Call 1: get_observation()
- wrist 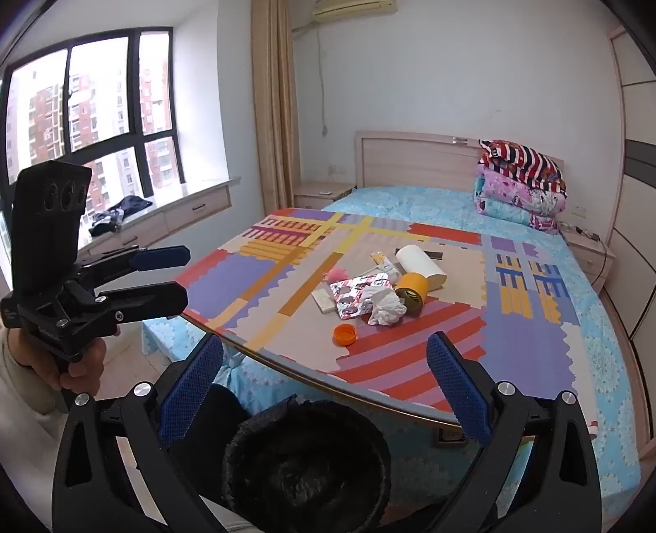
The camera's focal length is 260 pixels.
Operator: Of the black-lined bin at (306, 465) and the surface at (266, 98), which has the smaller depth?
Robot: The black-lined bin at (306, 465).
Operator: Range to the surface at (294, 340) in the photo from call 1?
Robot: 335 mm.
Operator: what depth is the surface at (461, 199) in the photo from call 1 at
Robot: 1661 mm.
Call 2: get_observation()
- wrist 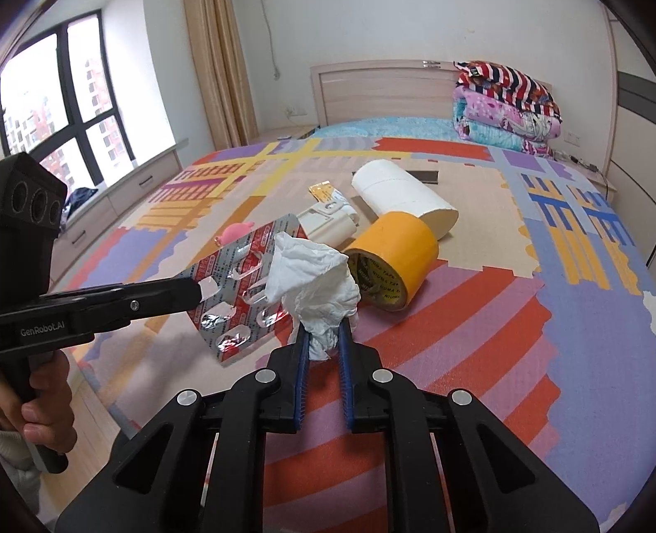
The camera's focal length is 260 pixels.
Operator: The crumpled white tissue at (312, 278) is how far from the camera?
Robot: 108 mm.
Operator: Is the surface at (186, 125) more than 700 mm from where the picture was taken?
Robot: Yes.
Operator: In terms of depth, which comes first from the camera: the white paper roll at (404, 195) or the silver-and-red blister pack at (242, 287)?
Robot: The silver-and-red blister pack.
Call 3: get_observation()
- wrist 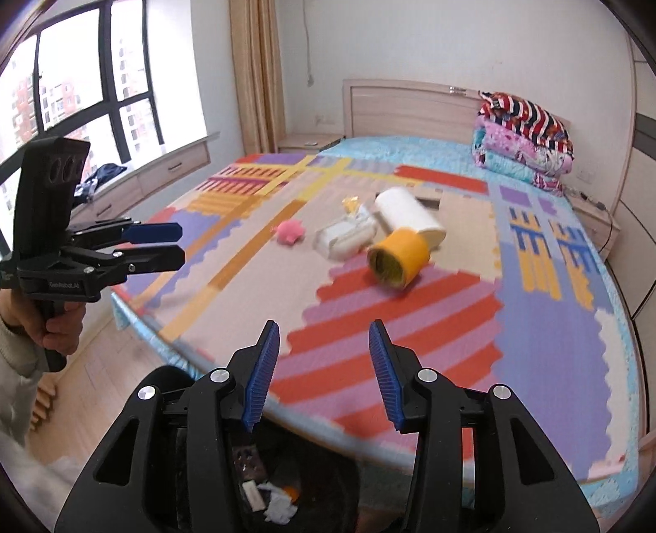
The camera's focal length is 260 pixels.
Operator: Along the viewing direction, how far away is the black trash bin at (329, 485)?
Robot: 206 mm.
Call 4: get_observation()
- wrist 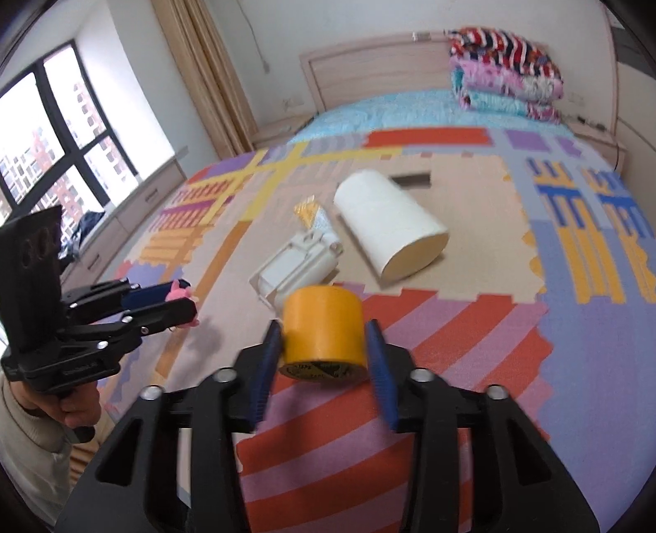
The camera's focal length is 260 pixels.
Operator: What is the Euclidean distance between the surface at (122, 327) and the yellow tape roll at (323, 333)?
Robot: 120 mm.
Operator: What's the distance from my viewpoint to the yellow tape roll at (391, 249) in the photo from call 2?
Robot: 128 mm.
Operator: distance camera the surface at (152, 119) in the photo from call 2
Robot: 1247 mm.
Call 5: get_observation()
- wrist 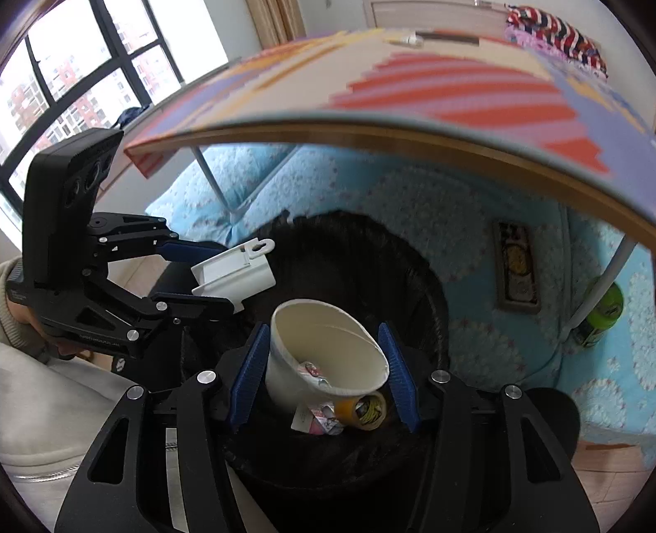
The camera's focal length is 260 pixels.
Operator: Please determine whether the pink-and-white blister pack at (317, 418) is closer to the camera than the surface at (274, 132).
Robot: No.
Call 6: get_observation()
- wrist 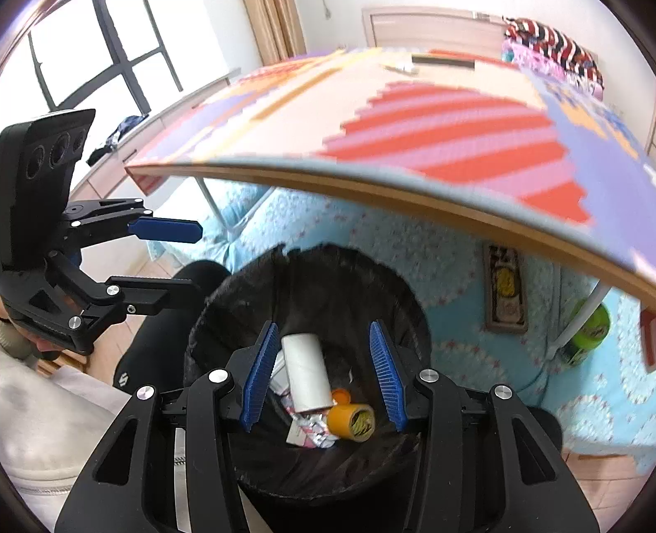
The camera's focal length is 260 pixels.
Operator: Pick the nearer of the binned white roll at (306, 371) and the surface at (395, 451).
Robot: The surface at (395, 451).
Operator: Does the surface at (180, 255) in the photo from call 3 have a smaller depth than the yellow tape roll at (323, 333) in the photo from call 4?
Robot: No.
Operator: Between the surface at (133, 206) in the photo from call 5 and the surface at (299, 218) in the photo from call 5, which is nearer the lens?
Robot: The surface at (299, 218) in the photo from call 5.
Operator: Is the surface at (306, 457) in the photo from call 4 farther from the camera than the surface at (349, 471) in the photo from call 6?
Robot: No.
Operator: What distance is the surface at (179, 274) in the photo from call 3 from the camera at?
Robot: 289 mm.
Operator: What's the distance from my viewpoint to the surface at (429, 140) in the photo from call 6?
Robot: 142 mm.
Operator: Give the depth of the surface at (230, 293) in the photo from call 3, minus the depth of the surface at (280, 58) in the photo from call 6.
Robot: -1130 mm.
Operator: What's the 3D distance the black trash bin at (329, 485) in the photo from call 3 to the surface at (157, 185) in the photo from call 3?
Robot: 1685 mm.
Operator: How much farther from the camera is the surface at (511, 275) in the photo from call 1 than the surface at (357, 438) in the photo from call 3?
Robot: 255 mm.
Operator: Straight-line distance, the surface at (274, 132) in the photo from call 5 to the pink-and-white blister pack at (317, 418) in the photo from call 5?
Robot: 303 mm.
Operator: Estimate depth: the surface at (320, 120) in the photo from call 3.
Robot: 2009 mm.
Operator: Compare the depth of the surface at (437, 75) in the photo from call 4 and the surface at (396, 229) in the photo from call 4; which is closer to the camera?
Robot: The surface at (396, 229) in the photo from call 4.
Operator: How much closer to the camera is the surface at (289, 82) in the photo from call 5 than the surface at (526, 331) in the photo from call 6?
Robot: 94 mm.
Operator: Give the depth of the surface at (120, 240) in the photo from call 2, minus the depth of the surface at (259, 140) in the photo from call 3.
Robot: -1427 mm.
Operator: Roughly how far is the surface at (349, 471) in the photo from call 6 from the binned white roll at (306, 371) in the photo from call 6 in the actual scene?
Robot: 158 mm.
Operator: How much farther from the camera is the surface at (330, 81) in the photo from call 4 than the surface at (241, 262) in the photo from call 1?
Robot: 1002 mm.
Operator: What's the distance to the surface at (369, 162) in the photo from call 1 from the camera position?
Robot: 2087 mm.
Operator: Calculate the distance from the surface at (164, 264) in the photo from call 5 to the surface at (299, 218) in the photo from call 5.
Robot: 1337 mm.
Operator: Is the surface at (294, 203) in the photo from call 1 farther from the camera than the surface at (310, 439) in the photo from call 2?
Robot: Yes.
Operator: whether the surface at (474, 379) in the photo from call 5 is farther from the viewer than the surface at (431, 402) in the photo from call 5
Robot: Yes.
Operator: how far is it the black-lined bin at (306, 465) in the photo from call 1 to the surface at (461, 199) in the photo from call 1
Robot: 1870 mm.
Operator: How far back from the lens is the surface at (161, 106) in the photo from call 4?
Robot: 1151 mm.
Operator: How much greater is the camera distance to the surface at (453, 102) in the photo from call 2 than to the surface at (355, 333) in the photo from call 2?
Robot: 1194 mm.
